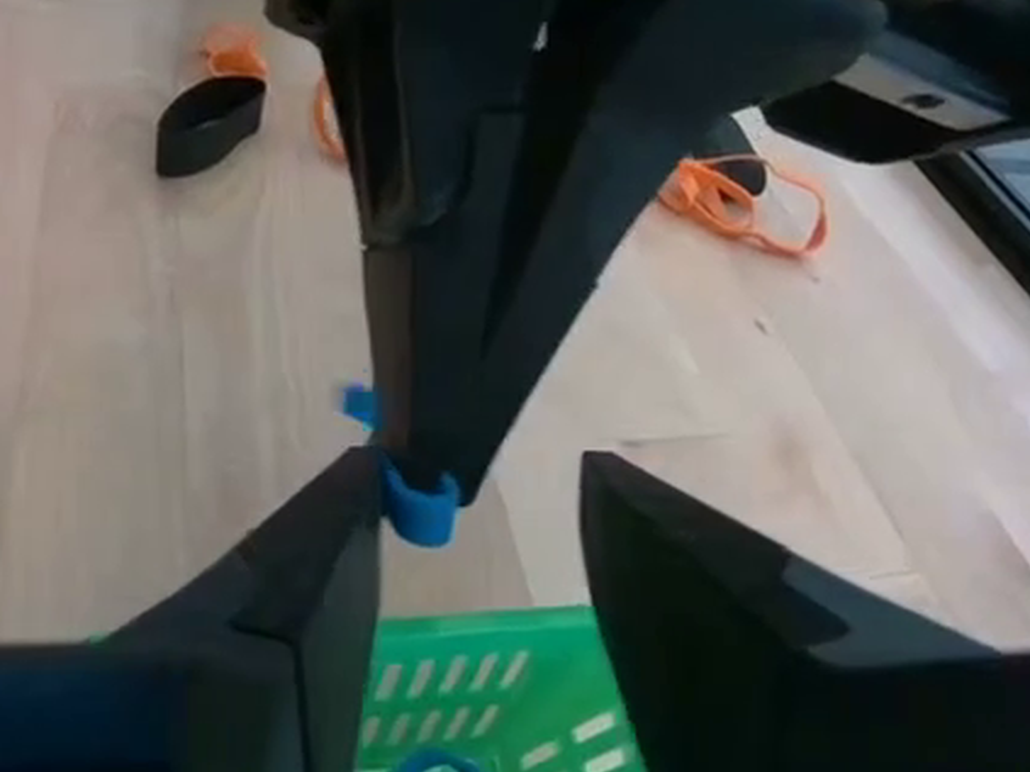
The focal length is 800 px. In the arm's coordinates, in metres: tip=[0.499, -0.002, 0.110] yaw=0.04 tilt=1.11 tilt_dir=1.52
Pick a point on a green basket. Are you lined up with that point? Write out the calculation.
Green basket: at (490, 683)
Where the gripper would land if it went straight down: (484, 478)
Gap right in the picture: about 0.023 m
Gap up in the picture: about 0.001 m
Picture right, in the arm's axes = (cos(yaw), sin(yaw)) = (cos(0.04), sin(0.04)) = (0.999, 0.040)
Picture up, in the arm's axes = (-sin(yaw), cos(yaw)) = (-0.040, 0.999)
Move = gap right * picture right + gap up * picture up = 0.023 * (0.999, 0.040) + 0.001 * (-0.040, 0.999) = (0.023, 0.002) m
Target = tip + move = (0.499, -0.002) + (0.023, 0.002) = (0.522, 0.000) m
Distance to move = sqrt(0.023^2 + 0.002^2) = 0.023 m
Lined up (within 0.02 m)? 0.023 >= 0.02, so no
